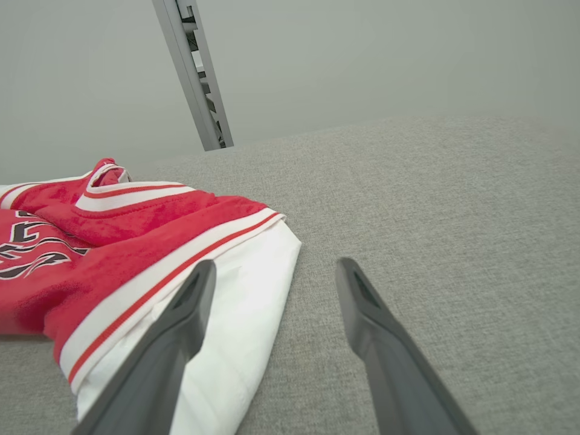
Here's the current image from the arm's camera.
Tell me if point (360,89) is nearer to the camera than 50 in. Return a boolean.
true
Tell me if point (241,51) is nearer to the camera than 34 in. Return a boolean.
true
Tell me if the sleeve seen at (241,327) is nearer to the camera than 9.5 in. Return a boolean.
true
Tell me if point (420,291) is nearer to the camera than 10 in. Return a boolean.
true
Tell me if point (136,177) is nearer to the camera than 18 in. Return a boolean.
true
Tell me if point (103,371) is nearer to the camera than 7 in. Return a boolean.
true
